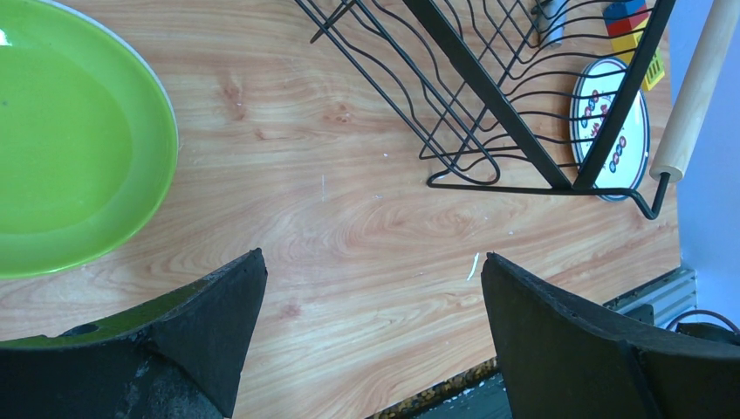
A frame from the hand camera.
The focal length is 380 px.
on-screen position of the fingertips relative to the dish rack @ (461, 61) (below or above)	below
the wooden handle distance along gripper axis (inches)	5.7
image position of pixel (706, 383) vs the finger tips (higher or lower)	lower
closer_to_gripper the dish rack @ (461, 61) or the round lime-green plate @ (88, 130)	dish rack
